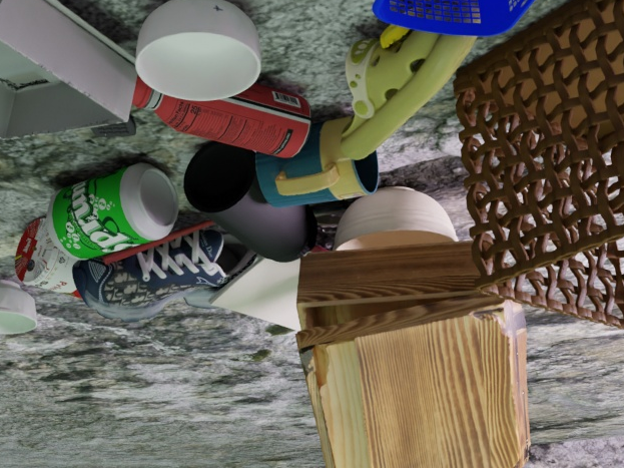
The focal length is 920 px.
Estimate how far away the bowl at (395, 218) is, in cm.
110.3
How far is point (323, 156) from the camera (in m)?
0.89
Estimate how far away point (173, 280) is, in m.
1.10
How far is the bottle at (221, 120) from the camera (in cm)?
85.7
